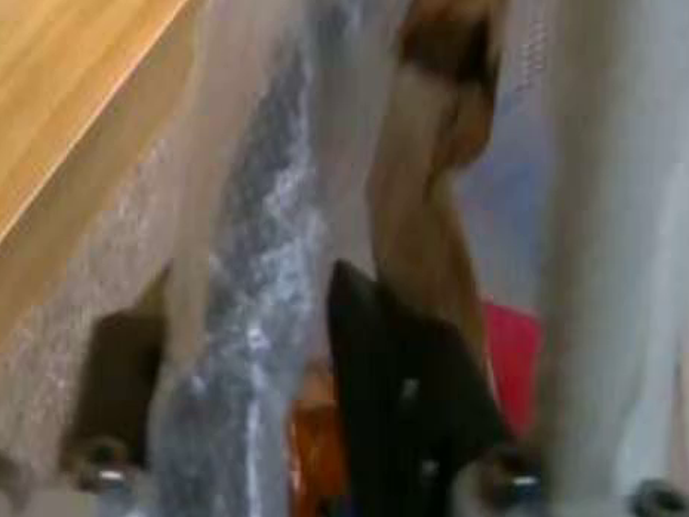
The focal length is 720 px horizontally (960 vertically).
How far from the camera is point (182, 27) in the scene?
31.2cm

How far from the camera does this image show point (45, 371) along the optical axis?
324 millimetres

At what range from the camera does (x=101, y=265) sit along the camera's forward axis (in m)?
0.347

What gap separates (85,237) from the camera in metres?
0.340

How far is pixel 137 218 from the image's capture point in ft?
1.177
